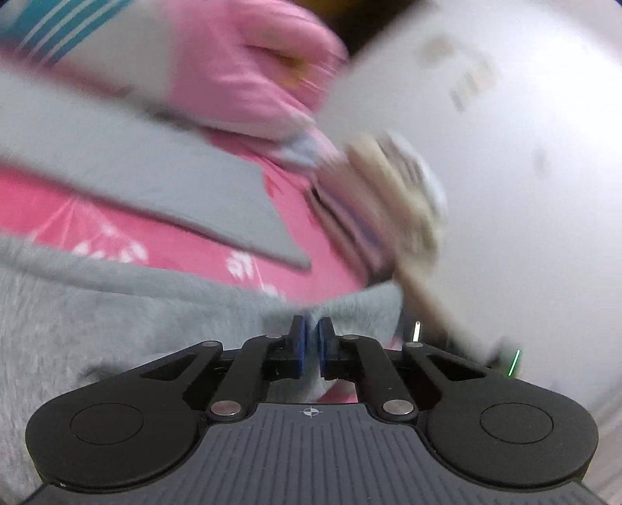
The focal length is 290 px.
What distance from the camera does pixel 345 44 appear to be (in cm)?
188.1

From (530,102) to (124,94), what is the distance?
1.79m

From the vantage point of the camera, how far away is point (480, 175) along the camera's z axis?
1.26 meters

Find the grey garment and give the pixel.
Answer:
(117, 323)

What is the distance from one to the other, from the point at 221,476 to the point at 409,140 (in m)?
1.72

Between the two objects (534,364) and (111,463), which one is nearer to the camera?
(111,463)

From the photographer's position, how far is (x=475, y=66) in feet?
4.25

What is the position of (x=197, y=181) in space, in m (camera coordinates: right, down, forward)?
(-0.148, -0.093, 0.345)

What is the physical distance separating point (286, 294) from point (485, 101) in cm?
165.2

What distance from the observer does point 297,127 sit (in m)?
0.61

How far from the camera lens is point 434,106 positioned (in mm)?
1438

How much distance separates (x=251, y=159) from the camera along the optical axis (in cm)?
56.2

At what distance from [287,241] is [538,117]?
62.62 inches

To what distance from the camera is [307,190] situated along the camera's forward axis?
0.70 m

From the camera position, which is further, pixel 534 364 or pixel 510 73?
pixel 510 73

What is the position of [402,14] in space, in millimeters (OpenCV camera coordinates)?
(709, -1872, 1610)

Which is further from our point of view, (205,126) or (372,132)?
(372,132)

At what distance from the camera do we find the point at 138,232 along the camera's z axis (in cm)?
21.9
